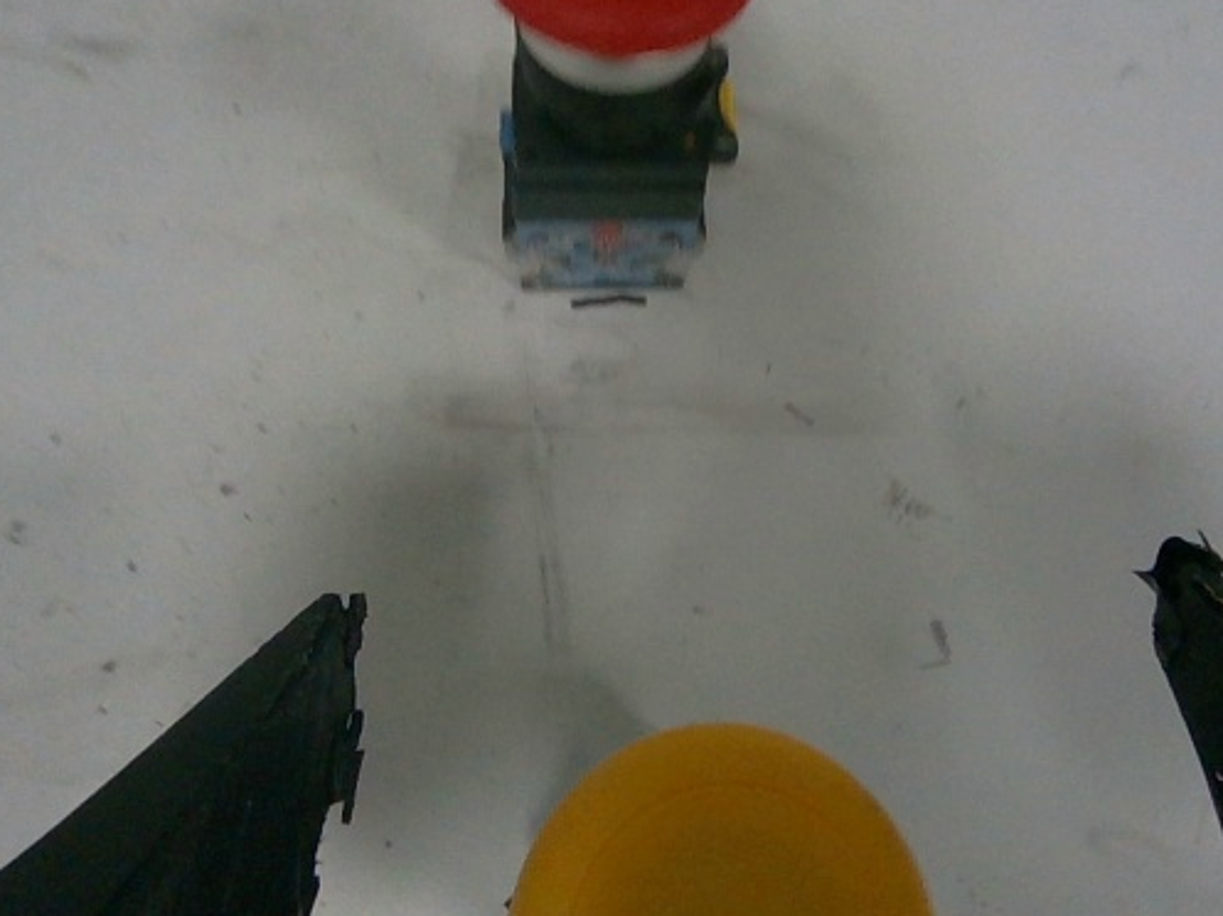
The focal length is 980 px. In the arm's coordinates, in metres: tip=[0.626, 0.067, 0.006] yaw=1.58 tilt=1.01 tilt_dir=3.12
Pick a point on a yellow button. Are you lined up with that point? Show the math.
Yellow button: at (724, 843)
Going straight down, the gripper lands at: (657, 714)
Error right in the image: about 0.001 m
Error up in the image: about -0.023 m
Image right, in the arm's axes = (cos(yaw), sin(yaw)) = (cos(1.58), sin(1.58)) = (-0.009, 1.000)
Image up, in the arm's axes = (-sin(yaw), cos(yaw)) = (-1.000, -0.009)
Move = error right * image right + error up * image up = 0.001 * (-0.009, 1.000) + (-0.023) * (-1.000, -0.009) = (0.023, 0.001) m
New position = tip + move = (0.626, 0.067) + (0.023, 0.001) = (0.649, 0.068) m
Length of the move = sqrt(0.023^2 + 0.001^2) = 0.023 m
Lined up (within 0.02 m)? 0.023 >= 0.02, so no
